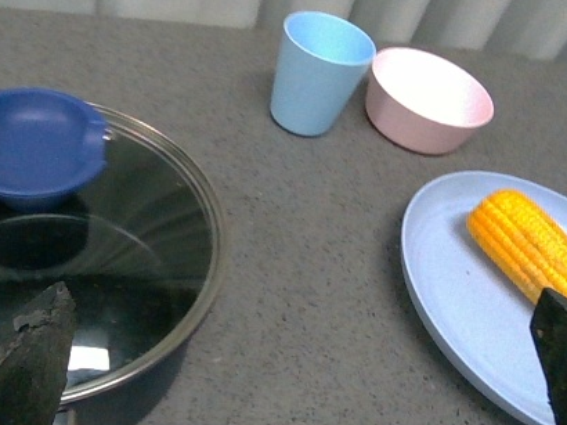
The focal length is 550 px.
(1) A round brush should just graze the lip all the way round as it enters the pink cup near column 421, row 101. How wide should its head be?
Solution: roughly 108 mm
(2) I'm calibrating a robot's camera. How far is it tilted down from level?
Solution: roughly 43°
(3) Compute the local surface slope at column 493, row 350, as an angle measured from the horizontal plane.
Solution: roughly 1°
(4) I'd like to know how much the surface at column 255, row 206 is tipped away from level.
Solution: roughly 0°
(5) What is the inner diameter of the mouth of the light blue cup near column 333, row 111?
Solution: roughly 72 mm
